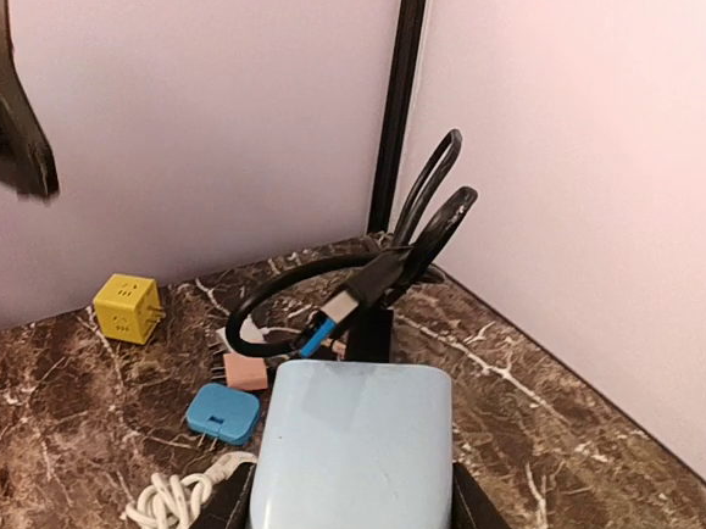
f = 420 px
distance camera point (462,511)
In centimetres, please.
7.5cm
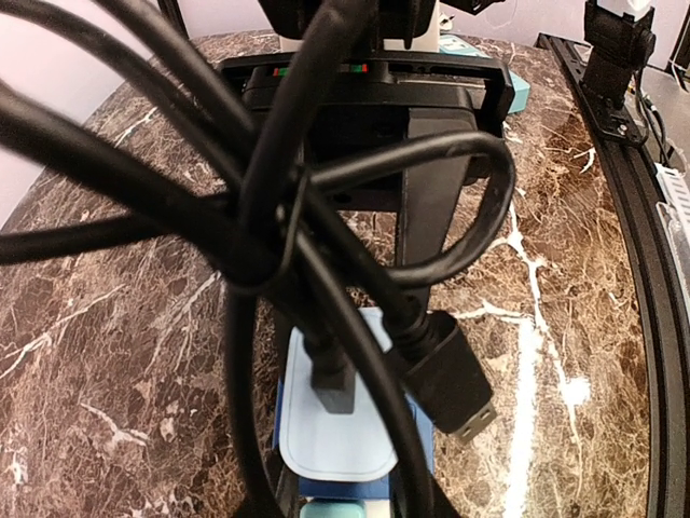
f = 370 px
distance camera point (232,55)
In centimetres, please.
50.9cm
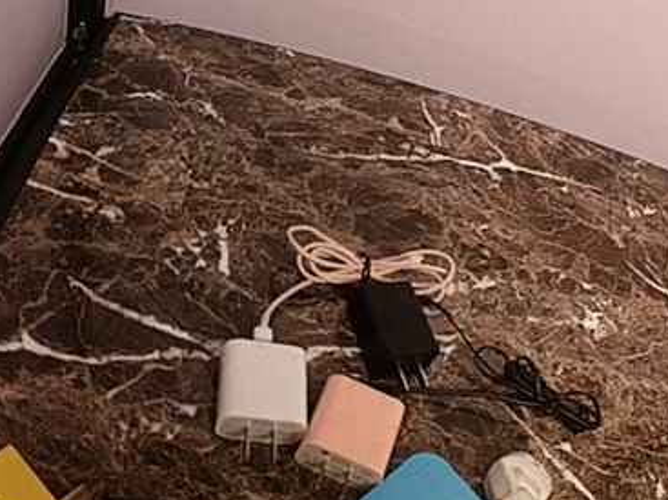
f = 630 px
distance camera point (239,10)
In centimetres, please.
54.7cm
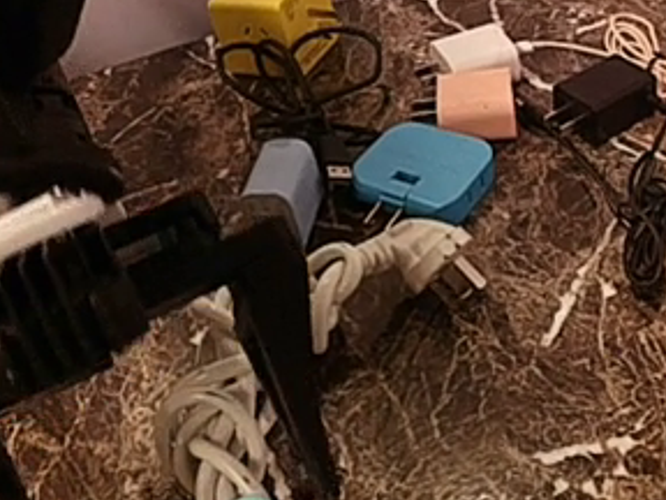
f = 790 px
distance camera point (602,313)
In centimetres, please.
32.7cm
